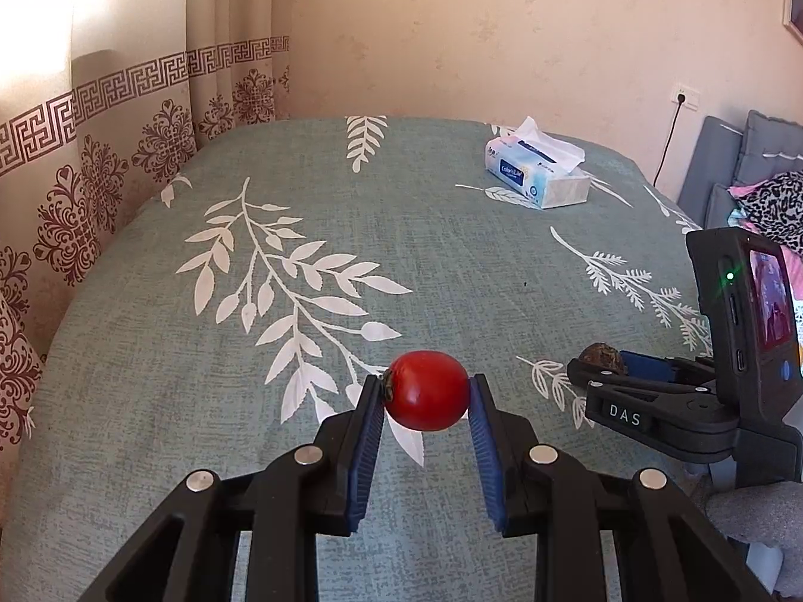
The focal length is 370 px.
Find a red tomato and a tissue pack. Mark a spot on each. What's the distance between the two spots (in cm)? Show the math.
Red tomato: at (424, 386), depth: about 11.0 cm
Tissue pack: at (526, 168), depth: about 42.4 cm
Gap in the image plane: about 22.1 cm
Depth gap = 42.4 - 11.0 = 31.4 cm
Total distance = sqrt(gap in the image plane^2 + depth gap^2) = sqrt(22.1^2 + 31.4^2) = 38.4 cm
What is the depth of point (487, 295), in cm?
30.8
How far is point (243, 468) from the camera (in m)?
0.172
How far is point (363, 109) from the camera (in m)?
1.085
